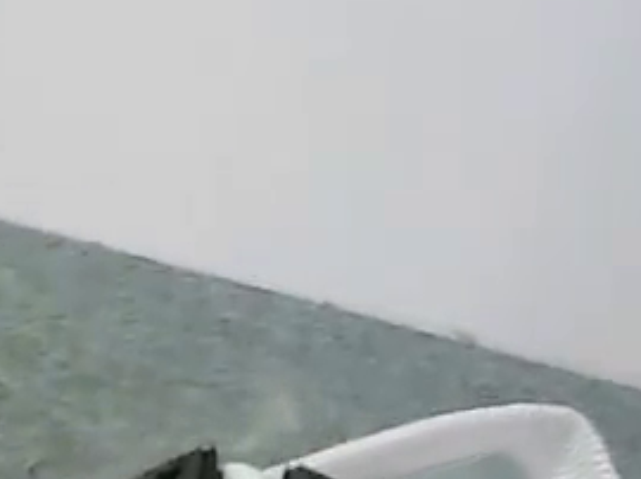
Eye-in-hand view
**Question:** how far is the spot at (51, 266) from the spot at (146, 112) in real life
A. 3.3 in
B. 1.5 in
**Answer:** A

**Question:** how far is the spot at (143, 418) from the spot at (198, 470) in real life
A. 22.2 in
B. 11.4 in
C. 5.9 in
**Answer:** B

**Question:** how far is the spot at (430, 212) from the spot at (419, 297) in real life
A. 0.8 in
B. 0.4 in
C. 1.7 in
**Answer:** C

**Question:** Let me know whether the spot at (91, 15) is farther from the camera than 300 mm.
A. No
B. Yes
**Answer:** B

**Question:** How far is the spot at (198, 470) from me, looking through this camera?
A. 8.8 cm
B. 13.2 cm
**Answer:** B

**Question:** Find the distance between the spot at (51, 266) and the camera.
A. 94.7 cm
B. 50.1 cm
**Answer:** B

